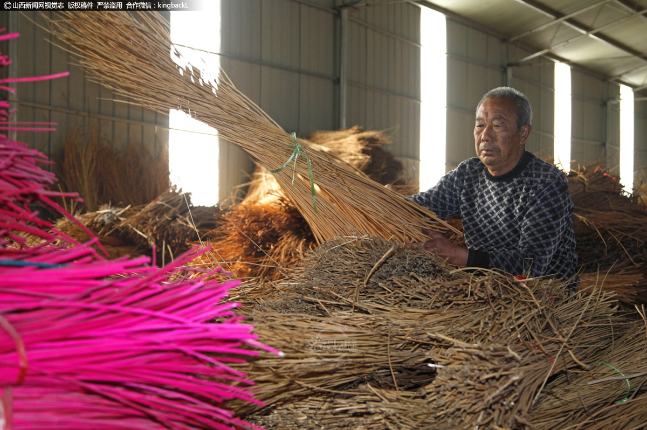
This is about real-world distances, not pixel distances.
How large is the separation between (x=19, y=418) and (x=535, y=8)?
33.6 feet

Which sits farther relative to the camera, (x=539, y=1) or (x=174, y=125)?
(x=539, y=1)

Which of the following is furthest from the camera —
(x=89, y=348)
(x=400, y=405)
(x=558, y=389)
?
(x=558, y=389)

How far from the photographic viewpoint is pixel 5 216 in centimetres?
68

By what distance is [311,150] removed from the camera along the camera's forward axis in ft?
5.79

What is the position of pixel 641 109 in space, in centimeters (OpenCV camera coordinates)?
(961, -320, 1428)

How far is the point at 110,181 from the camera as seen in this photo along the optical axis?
4.79 m

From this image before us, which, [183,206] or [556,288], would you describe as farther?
[183,206]

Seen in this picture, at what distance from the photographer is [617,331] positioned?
136cm

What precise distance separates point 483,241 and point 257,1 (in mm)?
5886

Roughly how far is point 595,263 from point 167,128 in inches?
199

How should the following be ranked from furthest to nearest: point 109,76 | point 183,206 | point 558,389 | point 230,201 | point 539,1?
1. point 539,1
2. point 230,201
3. point 183,206
4. point 109,76
5. point 558,389

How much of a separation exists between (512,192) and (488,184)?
0.37 feet

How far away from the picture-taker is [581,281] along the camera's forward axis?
2129 mm

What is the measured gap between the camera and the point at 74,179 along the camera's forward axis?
4762 millimetres

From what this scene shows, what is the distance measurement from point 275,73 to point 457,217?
16.6ft

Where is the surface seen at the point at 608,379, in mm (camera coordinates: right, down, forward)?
(645, 372, 1069)

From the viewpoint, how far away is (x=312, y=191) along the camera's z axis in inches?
65.7

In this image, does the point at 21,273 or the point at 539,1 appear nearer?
the point at 21,273

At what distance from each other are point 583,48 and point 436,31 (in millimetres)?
4383

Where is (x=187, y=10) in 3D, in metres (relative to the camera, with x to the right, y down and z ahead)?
(-1.72, -2.60, 6.01)

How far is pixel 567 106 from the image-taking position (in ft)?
38.8

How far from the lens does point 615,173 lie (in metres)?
3.64
